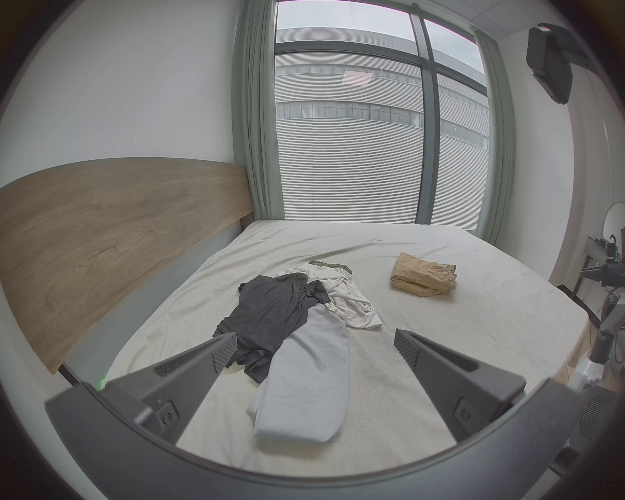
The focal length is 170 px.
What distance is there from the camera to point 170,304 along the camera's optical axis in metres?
0.42

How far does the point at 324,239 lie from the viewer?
985 mm

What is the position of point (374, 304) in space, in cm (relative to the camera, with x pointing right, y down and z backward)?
(19.1, 16.8, -49.0)

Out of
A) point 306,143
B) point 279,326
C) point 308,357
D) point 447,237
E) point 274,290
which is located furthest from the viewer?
point 306,143

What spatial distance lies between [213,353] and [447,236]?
4.871 feet

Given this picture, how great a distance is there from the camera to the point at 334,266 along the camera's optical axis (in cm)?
62.9

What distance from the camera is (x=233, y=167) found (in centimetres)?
104.3

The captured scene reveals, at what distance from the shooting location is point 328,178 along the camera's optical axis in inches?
55.23

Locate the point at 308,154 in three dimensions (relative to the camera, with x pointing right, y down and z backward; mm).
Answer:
(-30, -825, -1330)

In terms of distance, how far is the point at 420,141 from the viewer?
4.064 feet

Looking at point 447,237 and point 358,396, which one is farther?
point 447,237

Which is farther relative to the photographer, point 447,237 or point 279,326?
point 447,237

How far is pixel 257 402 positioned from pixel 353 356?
0.723 feet

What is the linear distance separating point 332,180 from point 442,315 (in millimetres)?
1300

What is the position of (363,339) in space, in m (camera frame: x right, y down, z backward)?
(0.127, 0.220, -0.379)

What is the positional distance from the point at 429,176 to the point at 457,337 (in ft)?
4.80

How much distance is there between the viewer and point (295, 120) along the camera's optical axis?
48.10 inches

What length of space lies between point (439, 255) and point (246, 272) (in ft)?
3.16

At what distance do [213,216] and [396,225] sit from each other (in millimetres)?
1336

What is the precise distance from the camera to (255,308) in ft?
1.36

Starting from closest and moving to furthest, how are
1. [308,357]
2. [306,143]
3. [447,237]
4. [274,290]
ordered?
1. [308,357]
2. [274,290]
3. [447,237]
4. [306,143]

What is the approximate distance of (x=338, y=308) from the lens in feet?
1.46

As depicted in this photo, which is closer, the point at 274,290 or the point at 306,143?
the point at 274,290
